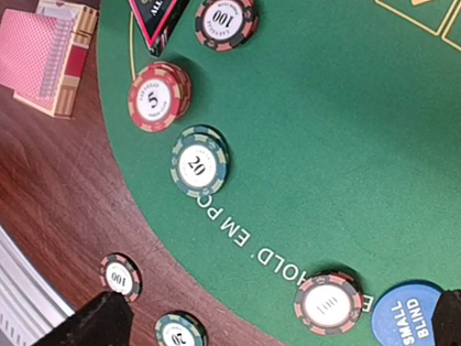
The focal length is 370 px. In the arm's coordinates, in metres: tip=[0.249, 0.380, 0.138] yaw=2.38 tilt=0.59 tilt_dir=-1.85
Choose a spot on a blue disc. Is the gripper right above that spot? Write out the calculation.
Blue disc: pixel (401, 319)
Where the gripper would land: (344, 233)
Gap right in the image ≈ 0.035 m
Gap up in the image ≈ -0.054 m
Image right, in the arm's axes = (cos(yaw), sin(yaw)) = (cos(2.38), sin(2.38)) = (-0.724, 0.690)
Image up, in the arm's axes = (-sin(yaw), cos(yaw)) = (-0.690, -0.724)
Move = gap right × image right + gap up × image up = 0.035 × (-0.724, 0.690) + (-0.054) × (-0.690, -0.724) = (0.012, 0.063) m
New position = tip + move = (0.249, 0.380) + (0.012, 0.063) = (0.261, 0.443) m
Distance to move = √(0.012² + 0.063²) = 0.064 m
Lined up (within 0.02 m)? 0.064 ≥ 0.02, so no
